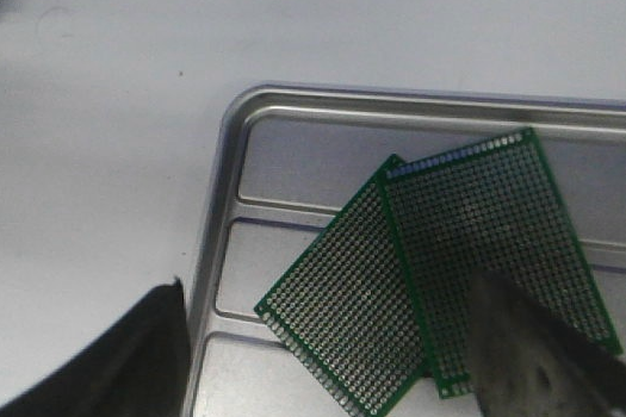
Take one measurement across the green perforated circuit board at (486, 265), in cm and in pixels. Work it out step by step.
Physical size ≈ 6.0 cm
Opposite edges: (409, 288), (576, 239)
Apparent size = sqrt((576 - 409)^2 + (288 - 239)^2) = 174 px
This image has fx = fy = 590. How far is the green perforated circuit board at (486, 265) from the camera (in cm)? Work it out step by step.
Depth = focal length * physical size / apparent size = 590 * 6.0 / 174 = 20.3 cm
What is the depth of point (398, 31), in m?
0.244
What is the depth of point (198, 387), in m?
0.222
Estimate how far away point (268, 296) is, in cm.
22.4
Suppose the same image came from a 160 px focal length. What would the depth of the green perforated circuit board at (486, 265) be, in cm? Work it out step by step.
Depth = focal length * physical size / apparent size = 160 * 6.0 / 174 = 5.5 cm
